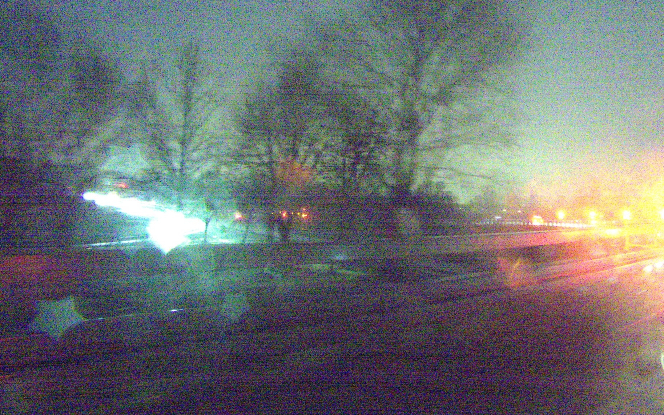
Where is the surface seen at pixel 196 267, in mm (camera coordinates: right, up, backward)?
(-9064, -3841, -23831)

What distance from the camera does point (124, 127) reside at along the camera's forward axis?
15.2 m

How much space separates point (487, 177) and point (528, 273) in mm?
10248

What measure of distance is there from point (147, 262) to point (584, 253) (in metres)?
28.1

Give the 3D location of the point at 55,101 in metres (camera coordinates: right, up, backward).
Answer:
(-8.78, 3.23, -11.42)

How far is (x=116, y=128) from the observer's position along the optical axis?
44.2 feet

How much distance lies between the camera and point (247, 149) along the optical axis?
2130 cm

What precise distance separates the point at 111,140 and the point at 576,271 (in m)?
15.0

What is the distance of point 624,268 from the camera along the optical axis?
24.7ft

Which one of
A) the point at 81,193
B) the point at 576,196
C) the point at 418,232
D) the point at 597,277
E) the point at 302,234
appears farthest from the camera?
the point at 81,193

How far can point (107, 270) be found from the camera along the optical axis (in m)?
22.9

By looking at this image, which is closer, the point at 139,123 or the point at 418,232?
the point at 418,232

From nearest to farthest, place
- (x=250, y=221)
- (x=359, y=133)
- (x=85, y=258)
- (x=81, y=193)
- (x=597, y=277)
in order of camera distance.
(x=597, y=277) < (x=359, y=133) < (x=81, y=193) < (x=85, y=258) < (x=250, y=221)

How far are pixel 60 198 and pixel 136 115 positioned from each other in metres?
4.35

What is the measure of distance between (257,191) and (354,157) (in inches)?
386

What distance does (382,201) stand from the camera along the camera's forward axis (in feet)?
41.0

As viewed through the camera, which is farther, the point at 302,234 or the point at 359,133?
the point at 359,133

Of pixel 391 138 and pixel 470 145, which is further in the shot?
pixel 470 145

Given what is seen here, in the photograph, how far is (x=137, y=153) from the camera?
14455 mm

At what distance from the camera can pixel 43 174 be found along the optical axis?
12.9 meters

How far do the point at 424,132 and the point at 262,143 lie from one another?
12182 millimetres

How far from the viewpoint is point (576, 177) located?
5.75 m

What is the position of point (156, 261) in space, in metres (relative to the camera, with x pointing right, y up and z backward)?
(-13.98, -4.13, -28.37)
